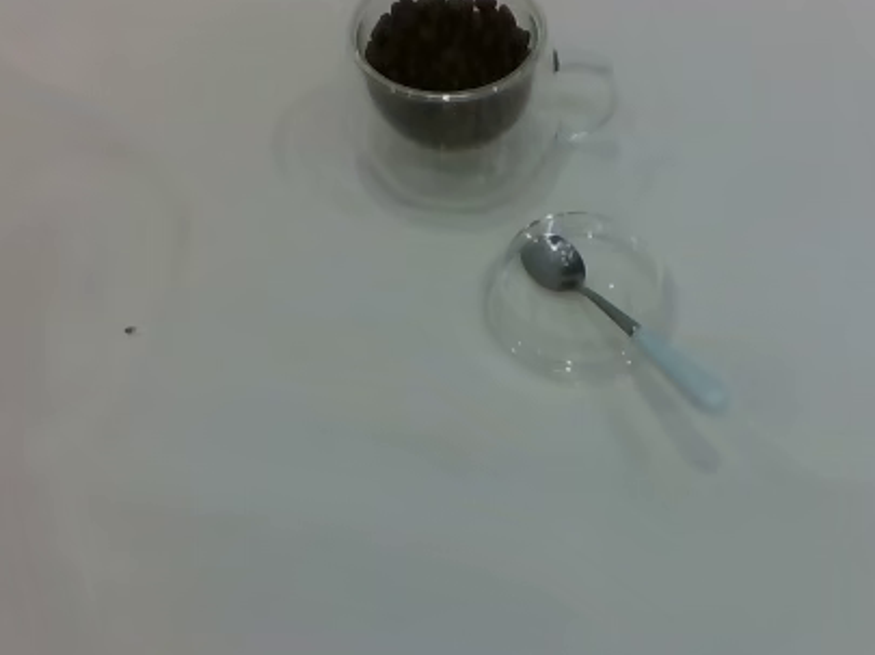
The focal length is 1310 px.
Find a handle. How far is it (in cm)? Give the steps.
Location: (690, 379)
Edges: (634, 331), (725, 407)
Size in pixels = sqrt((725 - 634)^2 + (407 - 331)^2) = 119 px
Real size: about 5.4 cm
Depth = focal length * real size / size in pixels = 1310 * 5.4 / 119 = 59.4 cm
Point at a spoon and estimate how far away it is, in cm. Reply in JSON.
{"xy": [552, 260], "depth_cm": 59.9}
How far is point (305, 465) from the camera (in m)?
0.543
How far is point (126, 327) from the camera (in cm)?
57.8
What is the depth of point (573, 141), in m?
0.641
